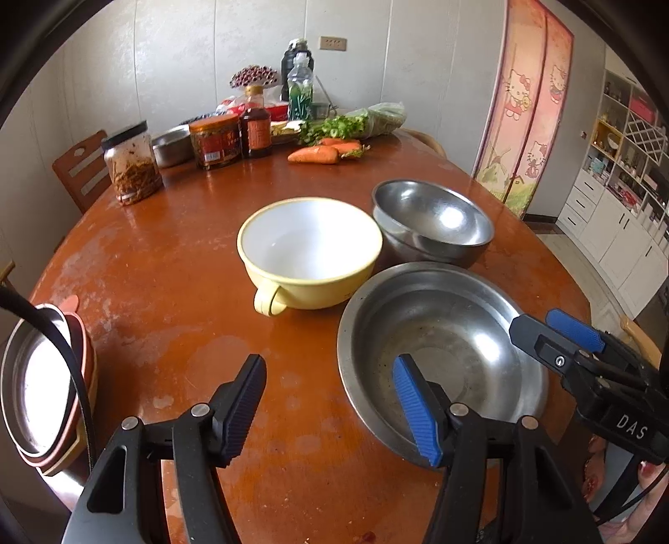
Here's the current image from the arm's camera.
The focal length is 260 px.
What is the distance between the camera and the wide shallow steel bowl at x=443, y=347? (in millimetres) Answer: 183 mm
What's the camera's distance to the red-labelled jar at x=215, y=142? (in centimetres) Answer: 37.7 cm
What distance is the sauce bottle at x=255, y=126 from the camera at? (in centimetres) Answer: 39.0 cm
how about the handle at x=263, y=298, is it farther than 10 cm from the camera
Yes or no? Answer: yes
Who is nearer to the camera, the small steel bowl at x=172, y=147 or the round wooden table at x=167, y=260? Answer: the round wooden table
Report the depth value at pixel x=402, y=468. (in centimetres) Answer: 12.6 cm
